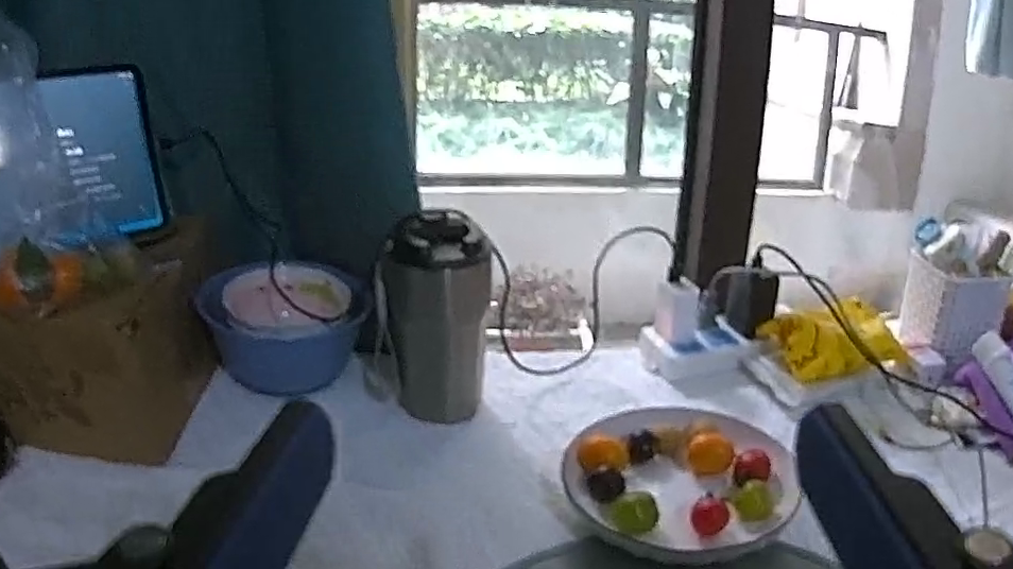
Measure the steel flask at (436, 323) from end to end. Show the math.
Actual size ≈ 17.9 cm
Edge pixels: (436, 210), (436, 421)
Size in the image = 421 − 210 = 211 px
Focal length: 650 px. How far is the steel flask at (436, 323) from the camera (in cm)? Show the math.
Distance from the camera = focal length × actual size / size in the image = 650 × 17.9 / 211 = 55.1 cm
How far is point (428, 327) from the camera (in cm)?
50.3
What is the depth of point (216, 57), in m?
0.554
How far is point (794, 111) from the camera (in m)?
2.264
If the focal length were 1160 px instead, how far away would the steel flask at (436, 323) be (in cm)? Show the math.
Distance from the camera = focal length × actual size / size in the image = 1160 × 17.9 / 211 = 98.4 cm
